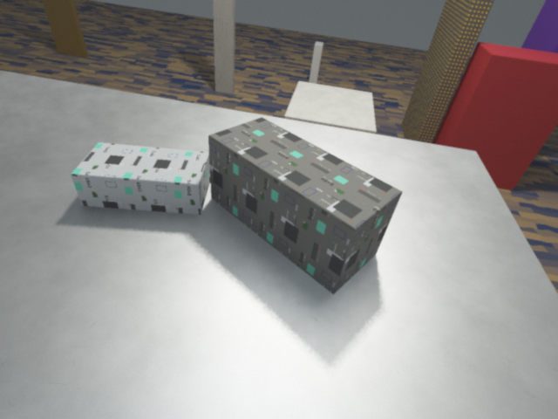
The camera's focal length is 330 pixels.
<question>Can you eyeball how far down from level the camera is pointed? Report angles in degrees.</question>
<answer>40</answer>
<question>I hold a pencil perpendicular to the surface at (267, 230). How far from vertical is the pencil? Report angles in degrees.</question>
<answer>90</answer>
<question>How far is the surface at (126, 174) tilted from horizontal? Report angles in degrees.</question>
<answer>2</answer>
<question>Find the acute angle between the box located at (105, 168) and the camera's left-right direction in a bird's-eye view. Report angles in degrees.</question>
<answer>0</answer>
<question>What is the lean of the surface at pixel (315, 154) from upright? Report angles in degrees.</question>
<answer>90</answer>
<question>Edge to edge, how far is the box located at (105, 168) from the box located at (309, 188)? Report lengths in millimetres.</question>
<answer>6</answer>
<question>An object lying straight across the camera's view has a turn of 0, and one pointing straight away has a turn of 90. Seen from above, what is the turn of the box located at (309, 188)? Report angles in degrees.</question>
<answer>44</answer>
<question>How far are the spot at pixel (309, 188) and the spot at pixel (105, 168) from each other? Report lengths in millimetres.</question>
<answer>220</answer>
